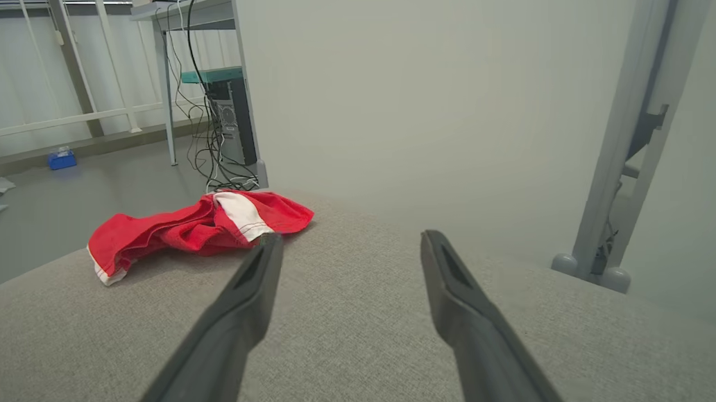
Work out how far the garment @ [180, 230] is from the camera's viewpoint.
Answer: That's 0.335m.
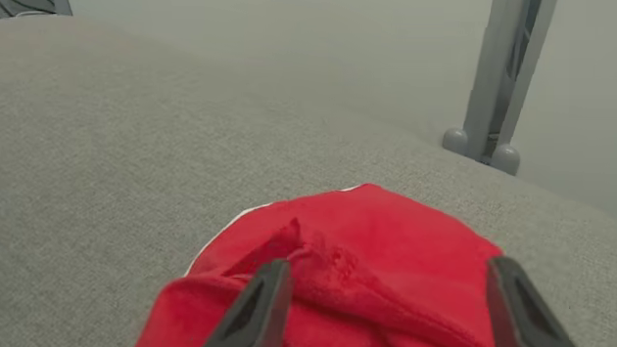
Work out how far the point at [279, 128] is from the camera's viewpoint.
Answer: That's 0.399m.
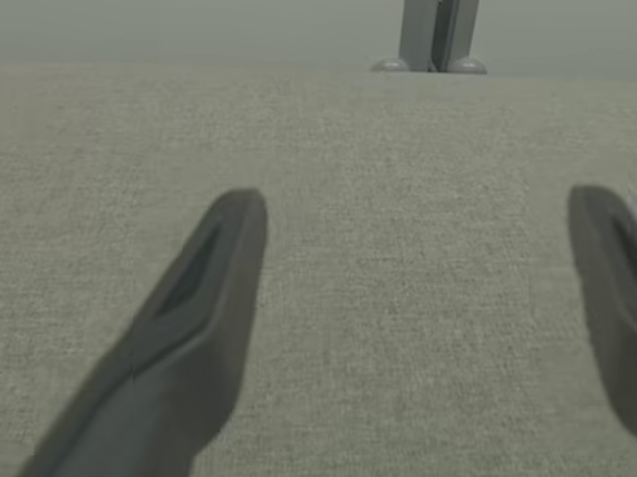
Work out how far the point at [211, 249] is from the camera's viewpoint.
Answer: That's 0.094m.
